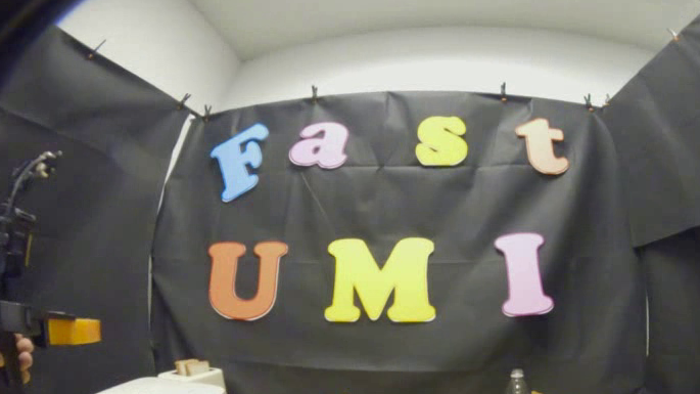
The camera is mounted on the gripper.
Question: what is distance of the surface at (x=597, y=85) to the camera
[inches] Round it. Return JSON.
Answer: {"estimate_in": 56}

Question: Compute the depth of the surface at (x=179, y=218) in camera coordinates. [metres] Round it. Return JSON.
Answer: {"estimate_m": 1.20}

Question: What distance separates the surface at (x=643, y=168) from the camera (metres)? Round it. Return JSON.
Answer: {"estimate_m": 0.81}

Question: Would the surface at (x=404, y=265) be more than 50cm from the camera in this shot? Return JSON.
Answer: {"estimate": true}

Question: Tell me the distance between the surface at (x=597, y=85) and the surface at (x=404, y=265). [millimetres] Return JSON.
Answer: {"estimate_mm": 1651}

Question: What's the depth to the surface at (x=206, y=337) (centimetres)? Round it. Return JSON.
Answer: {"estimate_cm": 98}

